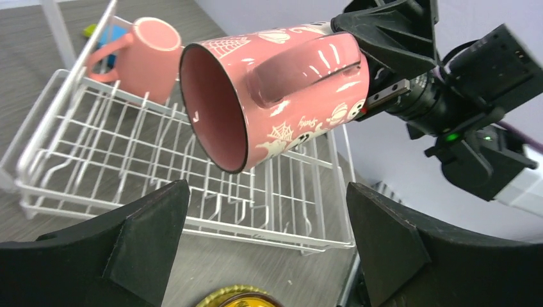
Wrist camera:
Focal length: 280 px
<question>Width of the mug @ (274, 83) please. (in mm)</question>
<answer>About 74 millimeters across.</answer>
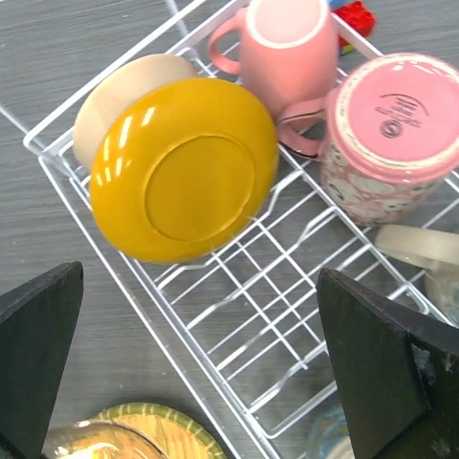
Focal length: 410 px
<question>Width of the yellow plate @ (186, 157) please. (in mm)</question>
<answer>About 143 millimeters across.</answer>
